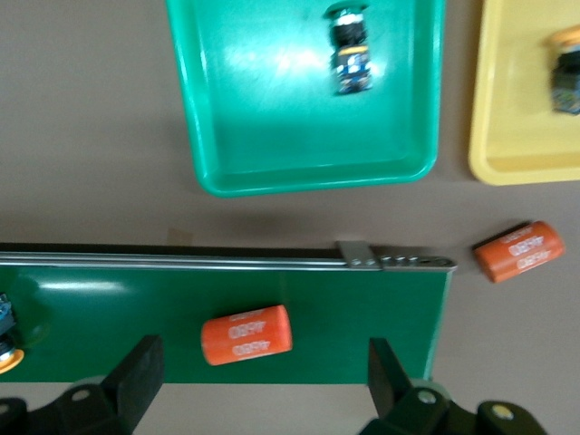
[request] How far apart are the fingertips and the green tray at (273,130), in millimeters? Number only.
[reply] 262
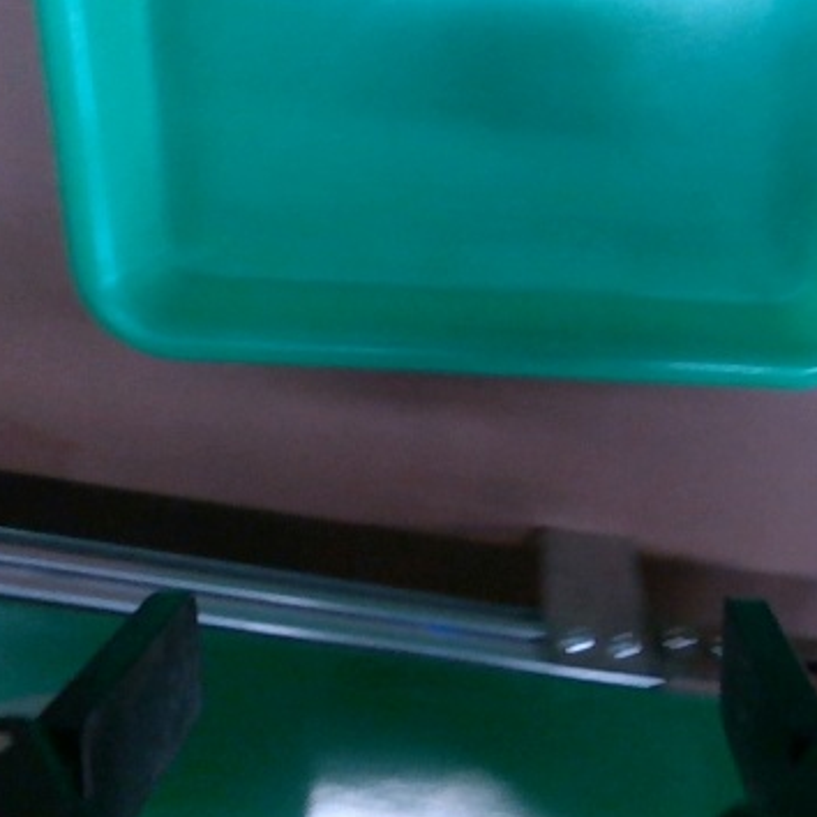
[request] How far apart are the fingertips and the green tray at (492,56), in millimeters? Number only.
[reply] 168
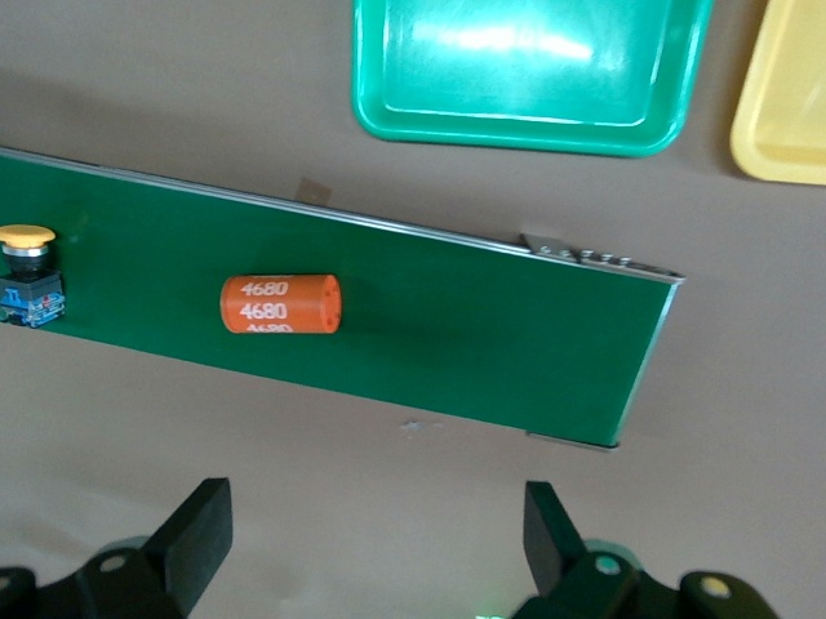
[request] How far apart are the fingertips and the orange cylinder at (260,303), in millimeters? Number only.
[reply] 204
